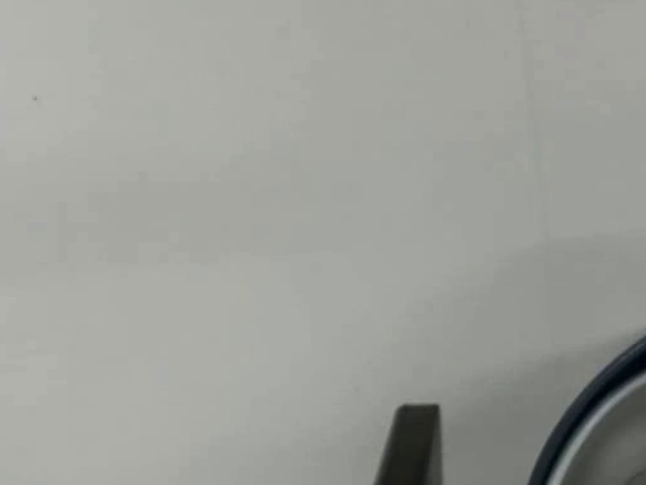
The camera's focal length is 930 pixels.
- Find the real distance, not the image one, between the spot at [109, 372] and the spot at [355, 462].
- 3.6 in
- What's the distance from my viewpoint to the spot at [355, 462]?
- 13.8 in
- Range to the spot at [72, 352]?
- 13.6 in
- Camera-to-spot at [199, 109] range?
- 12.6 in
- Estimate the camera's range to the spot at [203, 470].
- 14.0 in
- What distance separates the spot at [109, 372] from the camera?
- 13.7 in
